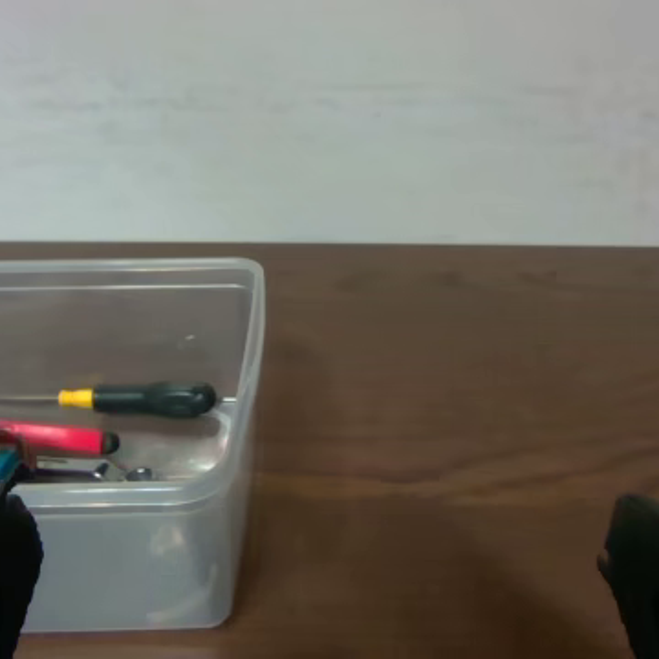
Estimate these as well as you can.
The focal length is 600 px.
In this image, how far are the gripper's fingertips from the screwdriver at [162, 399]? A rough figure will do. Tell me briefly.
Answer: The straight-line distance between the gripper tips and the screwdriver at [162, 399] is 0.29 meters.
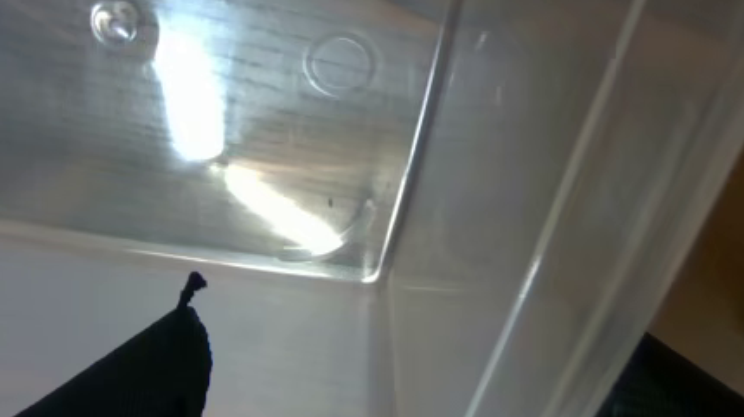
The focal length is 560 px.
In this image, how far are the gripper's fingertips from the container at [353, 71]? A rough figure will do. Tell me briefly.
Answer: The straight-line distance between the gripper tips and the container at [353, 71] is 0.08 meters.
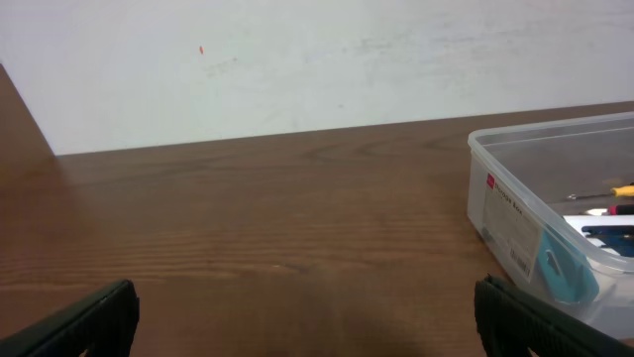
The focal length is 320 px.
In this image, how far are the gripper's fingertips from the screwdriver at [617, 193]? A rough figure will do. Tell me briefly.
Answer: The straight-line distance between the gripper tips and the screwdriver at [617, 193] is 0.43 meters.
